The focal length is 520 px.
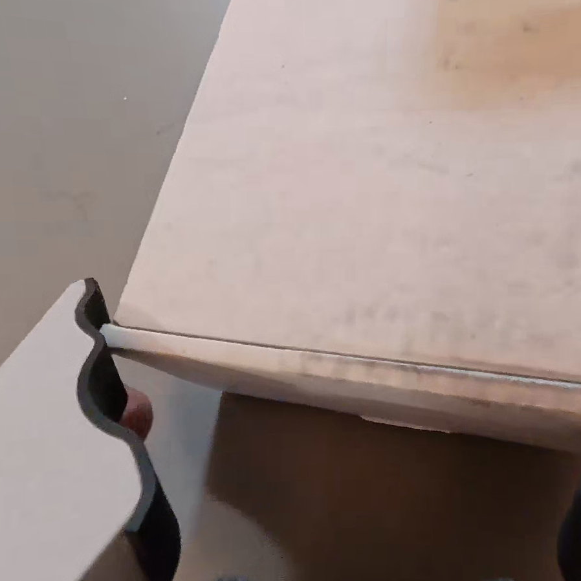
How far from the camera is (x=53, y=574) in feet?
0.22

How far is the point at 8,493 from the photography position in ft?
0.26

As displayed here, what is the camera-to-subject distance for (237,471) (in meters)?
0.15

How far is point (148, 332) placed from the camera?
0.12 m

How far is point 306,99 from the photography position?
127mm

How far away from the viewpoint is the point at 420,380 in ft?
0.29

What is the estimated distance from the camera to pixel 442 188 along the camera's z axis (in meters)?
0.10

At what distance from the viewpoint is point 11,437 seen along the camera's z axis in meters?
0.09

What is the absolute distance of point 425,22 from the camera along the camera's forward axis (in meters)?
0.12
